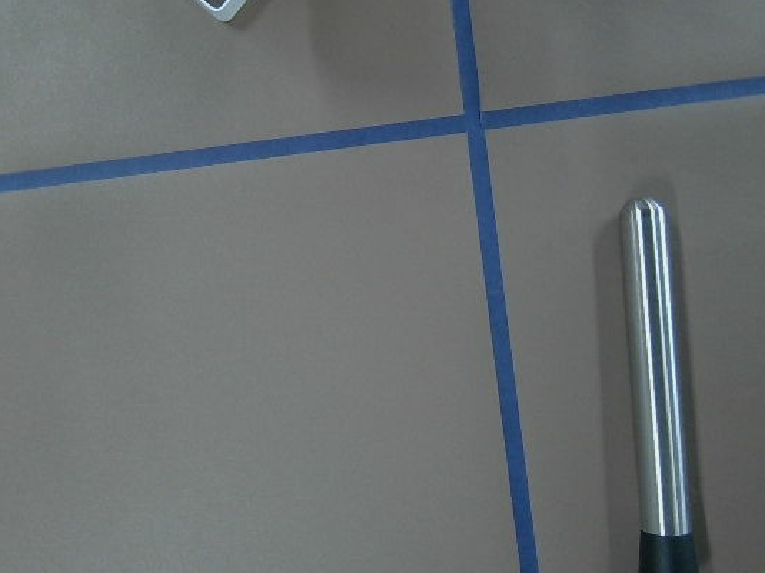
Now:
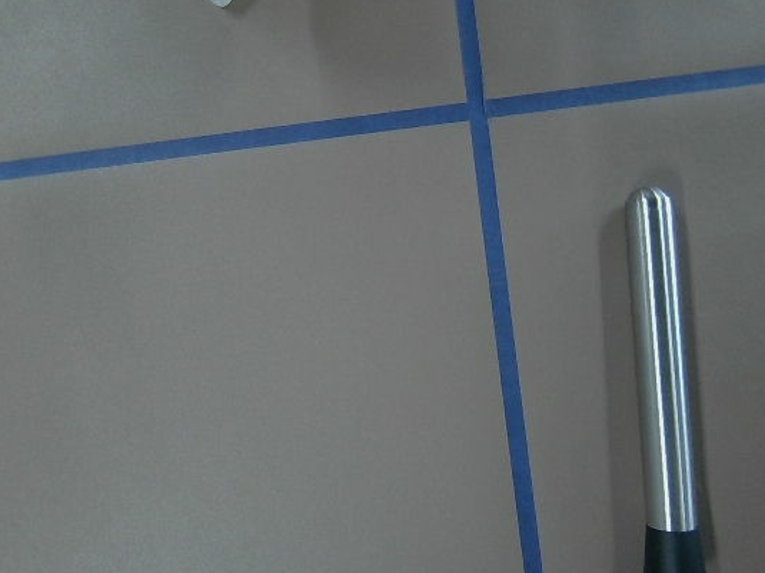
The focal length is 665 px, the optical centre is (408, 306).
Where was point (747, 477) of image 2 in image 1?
[740, 483]
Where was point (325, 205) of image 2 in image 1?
[325, 215]
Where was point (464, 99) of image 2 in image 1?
[461, 111]
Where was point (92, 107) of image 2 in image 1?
[98, 120]
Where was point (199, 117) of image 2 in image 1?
[202, 130]
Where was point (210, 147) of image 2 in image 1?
[213, 159]
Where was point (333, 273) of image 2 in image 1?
[333, 282]
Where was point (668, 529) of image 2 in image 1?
[662, 533]
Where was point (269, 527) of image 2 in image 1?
[270, 531]
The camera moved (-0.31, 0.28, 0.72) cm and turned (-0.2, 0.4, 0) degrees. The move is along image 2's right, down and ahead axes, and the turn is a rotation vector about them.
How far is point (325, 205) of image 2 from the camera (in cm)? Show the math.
Same point in image 1: (325, 215)
Lens distortion: small
With the camera's turn undone = (325, 215) rotated by (0.2, -0.4, 0) degrees = (320, 213)
Shift in y = 213 − 205 = 8 px, too small to triangulate
Estimated depth ≈ 35.6 cm
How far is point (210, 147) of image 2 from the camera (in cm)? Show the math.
Same point in image 1: (213, 159)
Lens distortion: small
With the camera's turn undone = (213, 159) rotated by (0.2, -0.4, 0) degrees = (208, 156)
Shift in y = 156 − 147 = 9 px, too small to triangulate
Estimated depth ≈ 35.6 cm
